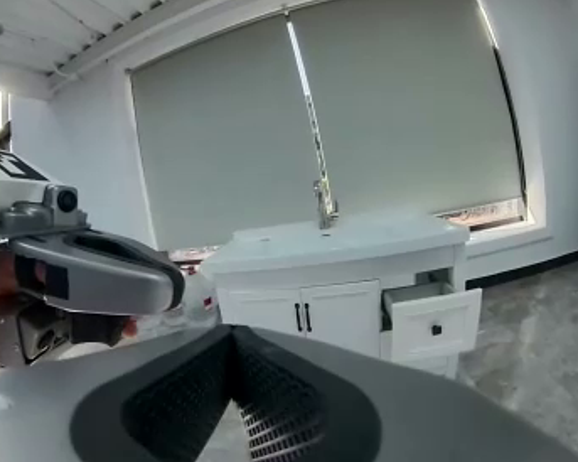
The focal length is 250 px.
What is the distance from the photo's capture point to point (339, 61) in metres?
1.888

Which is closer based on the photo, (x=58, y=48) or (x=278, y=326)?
(x=278, y=326)

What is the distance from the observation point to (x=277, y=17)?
6.014ft

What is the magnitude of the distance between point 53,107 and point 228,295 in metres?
3.298

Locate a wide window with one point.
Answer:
(379,105)

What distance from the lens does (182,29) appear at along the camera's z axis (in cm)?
174.3

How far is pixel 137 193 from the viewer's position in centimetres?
225.6

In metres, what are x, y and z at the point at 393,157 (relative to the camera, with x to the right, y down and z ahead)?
(0.876, -0.586, 2.033)

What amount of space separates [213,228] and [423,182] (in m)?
1.908

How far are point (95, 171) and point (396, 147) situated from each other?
9.673 feet

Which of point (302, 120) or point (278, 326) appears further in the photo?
point (302, 120)

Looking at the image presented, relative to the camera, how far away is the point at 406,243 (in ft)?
2.943

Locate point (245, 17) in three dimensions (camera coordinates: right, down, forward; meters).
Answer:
(-0.322, -1.896, 1.803)

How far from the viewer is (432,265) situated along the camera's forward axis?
3.079 feet

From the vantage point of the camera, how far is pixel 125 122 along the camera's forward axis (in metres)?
2.104

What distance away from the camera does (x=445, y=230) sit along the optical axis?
909mm

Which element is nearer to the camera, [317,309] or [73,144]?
[317,309]

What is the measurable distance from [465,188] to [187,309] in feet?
8.584
